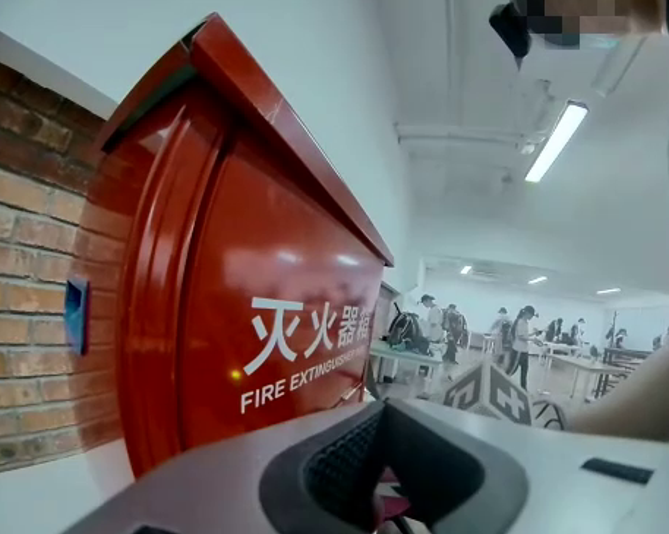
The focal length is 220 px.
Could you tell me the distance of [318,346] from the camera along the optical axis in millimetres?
183

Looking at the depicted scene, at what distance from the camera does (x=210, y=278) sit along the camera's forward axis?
3.66 inches

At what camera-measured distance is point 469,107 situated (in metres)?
1.598

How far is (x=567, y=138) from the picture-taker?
3.634 feet

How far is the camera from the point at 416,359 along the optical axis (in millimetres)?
1842

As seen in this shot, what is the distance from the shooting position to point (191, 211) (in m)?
0.083

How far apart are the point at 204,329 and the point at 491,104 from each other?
2.484 m

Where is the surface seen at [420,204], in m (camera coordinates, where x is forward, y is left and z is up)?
(3.192, -1.291, 0.997)

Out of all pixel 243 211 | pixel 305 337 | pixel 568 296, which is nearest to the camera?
pixel 243 211

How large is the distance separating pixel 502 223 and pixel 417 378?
269.3 centimetres

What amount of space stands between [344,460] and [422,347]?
2.379 m

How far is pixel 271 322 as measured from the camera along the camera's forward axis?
0.129 meters

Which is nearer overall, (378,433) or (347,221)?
(378,433)

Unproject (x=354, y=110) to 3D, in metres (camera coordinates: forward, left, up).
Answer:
(1.099, -0.078, 0.859)

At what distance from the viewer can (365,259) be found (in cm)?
27.6

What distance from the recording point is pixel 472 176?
95.76 inches

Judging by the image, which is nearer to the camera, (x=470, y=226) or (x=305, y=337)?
(x=305, y=337)

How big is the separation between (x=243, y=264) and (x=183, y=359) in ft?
0.165

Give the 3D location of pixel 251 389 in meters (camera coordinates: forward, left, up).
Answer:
(0.114, 0.049, -0.067)

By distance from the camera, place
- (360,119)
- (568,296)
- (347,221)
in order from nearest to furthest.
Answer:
(347,221) < (360,119) < (568,296)

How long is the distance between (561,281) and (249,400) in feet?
14.374

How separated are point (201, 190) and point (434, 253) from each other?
3417 mm

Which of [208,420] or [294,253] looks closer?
[208,420]
